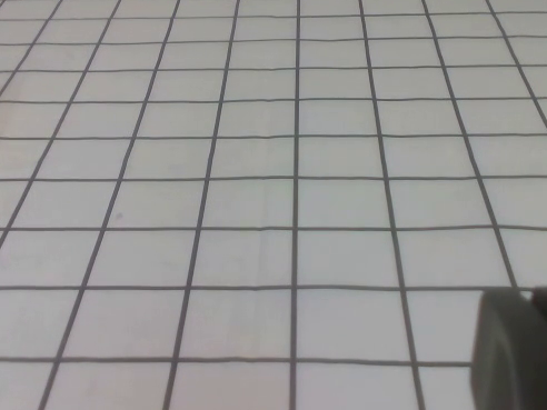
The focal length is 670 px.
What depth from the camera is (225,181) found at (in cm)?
35.7

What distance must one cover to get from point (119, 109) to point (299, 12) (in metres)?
0.171

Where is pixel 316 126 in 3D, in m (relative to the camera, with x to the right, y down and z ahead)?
(0.025, -0.046, 0.394)

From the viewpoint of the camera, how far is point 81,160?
377 mm

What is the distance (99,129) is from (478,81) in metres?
0.235

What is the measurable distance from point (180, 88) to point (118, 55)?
0.225ft

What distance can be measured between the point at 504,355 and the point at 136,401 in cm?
20.1

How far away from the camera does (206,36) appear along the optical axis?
48.7 centimetres

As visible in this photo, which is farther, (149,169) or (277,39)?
(277,39)

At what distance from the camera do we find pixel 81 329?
0.284 m

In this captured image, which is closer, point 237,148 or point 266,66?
point 237,148

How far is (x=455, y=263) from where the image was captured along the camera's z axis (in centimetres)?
30.6

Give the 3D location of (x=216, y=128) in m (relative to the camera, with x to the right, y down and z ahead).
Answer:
(-0.034, -0.045, 0.396)

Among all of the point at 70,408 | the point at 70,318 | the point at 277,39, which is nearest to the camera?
the point at 70,408

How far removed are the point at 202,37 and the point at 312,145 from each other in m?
0.156

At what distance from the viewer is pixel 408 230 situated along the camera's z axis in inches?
12.73

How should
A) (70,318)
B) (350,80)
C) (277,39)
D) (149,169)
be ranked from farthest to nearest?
1. (277,39)
2. (350,80)
3. (149,169)
4. (70,318)

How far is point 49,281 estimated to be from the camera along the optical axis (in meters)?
0.306

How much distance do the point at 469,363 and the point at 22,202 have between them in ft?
0.764

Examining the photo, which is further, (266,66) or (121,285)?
(266,66)

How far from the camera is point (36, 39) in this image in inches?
19.41

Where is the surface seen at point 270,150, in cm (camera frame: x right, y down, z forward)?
(-0.2, -3.1, 37.7)

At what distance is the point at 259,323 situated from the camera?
0.283 metres
